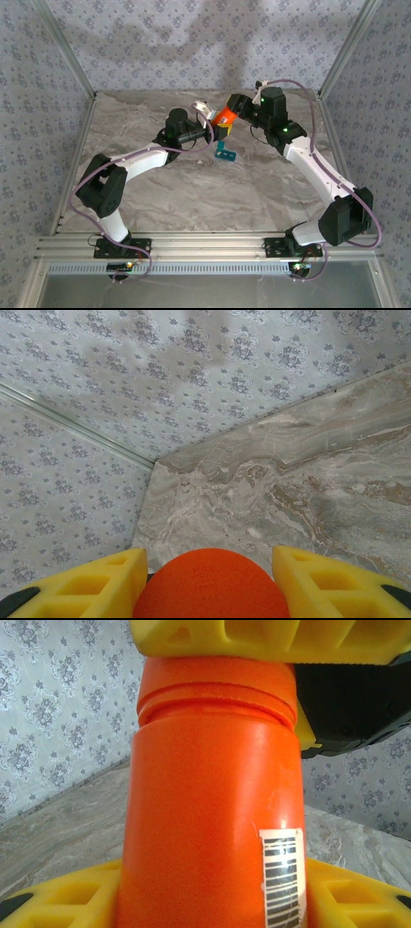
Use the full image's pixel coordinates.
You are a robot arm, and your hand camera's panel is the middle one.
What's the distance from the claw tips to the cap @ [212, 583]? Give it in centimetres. About 1.5 centimetres.
